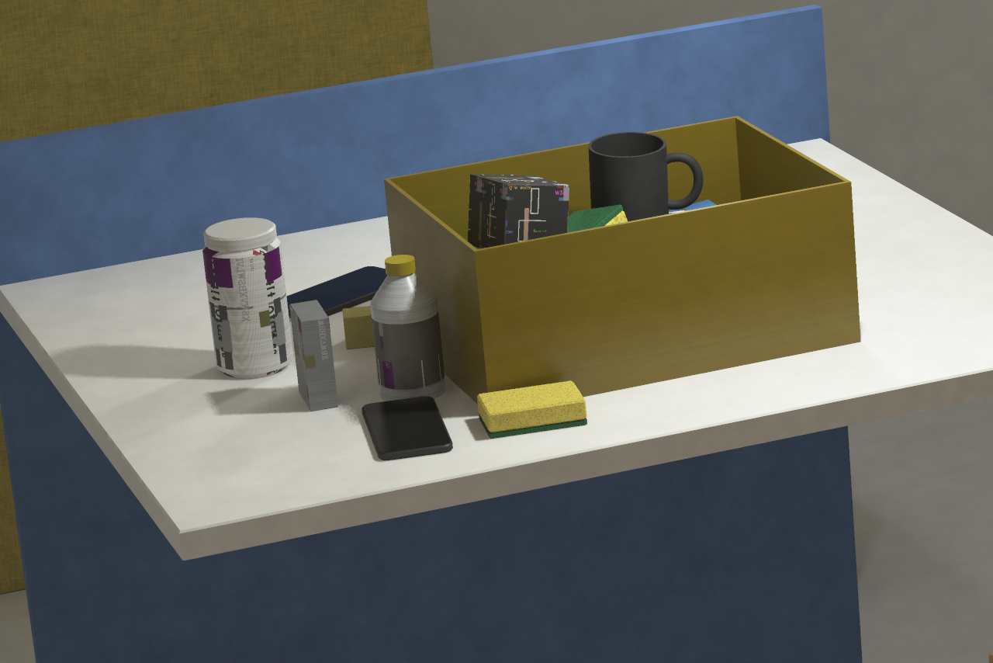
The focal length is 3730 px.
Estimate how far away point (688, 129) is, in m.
3.99
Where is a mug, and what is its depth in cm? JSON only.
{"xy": [637, 175], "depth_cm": 381.2}
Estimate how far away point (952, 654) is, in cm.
522.3
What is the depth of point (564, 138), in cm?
441.6
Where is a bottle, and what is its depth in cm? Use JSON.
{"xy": [406, 334], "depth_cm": 371.5}
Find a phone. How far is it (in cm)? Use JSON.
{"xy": [406, 428], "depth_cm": 364.6}
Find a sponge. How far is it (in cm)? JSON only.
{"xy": [531, 409], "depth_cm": 361.7}
